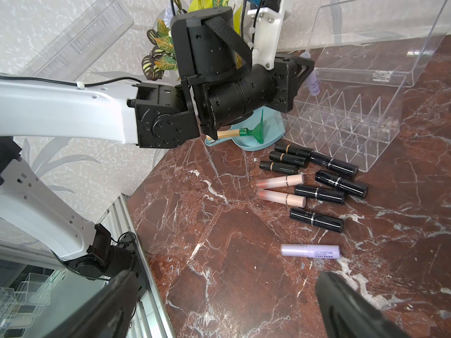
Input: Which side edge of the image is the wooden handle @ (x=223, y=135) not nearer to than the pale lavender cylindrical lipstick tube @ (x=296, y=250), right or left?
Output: right
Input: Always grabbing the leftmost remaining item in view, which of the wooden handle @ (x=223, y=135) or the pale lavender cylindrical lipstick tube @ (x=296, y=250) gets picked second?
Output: the pale lavender cylindrical lipstick tube
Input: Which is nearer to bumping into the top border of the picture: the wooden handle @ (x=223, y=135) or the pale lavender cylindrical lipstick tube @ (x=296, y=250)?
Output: the wooden handle
